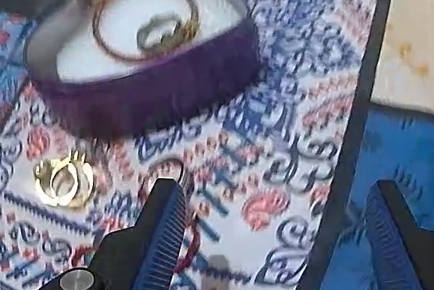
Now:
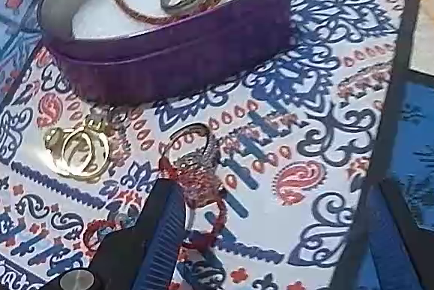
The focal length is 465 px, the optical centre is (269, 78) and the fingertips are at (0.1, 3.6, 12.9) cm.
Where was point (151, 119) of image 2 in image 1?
[130, 151]
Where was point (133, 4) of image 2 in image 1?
[112, 43]
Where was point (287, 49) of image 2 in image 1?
[256, 82]
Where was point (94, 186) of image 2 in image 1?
[81, 214]
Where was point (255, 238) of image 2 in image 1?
[225, 261]
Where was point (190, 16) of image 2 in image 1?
[164, 55]
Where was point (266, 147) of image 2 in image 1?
[235, 177]
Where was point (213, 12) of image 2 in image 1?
[185, 51]
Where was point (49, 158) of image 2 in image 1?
[38, 188]
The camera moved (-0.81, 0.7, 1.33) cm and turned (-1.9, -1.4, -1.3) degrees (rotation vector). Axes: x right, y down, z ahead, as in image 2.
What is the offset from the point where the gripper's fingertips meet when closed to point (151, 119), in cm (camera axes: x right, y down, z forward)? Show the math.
Same point in image 1: (130, 151)
Lens distortion: too large to triangulate
Depth ~ 17.2 cm
Right of the camera = (x - centre x) * depth / focal length = (151 - 269) * 17.2 / 465 = -4.4 cm
Down from the camera = (y - centre y) * depth / focal length = (119 - 78) * 17.2 / 465 = 1.5 cm
From the fingertips = (right, down, depth) - fingertips = (-4.4, 1.5, 17.2) - (0.1, 3.6, 12.9) = (-4.5, -2.1, 4.3) cm
Is that point where the fingertips would close? no
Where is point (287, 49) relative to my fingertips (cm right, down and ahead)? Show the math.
Same point in image 1: (256, 82)
Lens distortion: small
Without the rotation = (256, 82) rotated by (1.9, 1.4, 1.3) degrees = (267, 66)
Parallax in x = 267 - 287 = -20 px
Pixels from centre = 267 - 269 = -2 px
Depth = (focal length * move right - pixels from centre * move ahead) / parallax = (465 * (-0.81) - (-2) * 1.33) / (-20) = (-376.65 - (-2.66)) / (-20) = -373.99 / (-20) = 18.7 cm
Right of the camera = (x - centre x) * depth / focal length = (287 - 269) * 18.7 / 465 = 0.7 cm
Down from the camera = (y - centre y) * depth / focal length = (49 - 78) * 18.7 / 465 = -1.2 cm
From the fingertips = (right, down, depth) - fingertips = (0.7, -1.2, 18.7) - (0.1, 3.6, 12.9) = (0.6, -4.8, 5.8) cm
Is that point where the fingertips would close? no
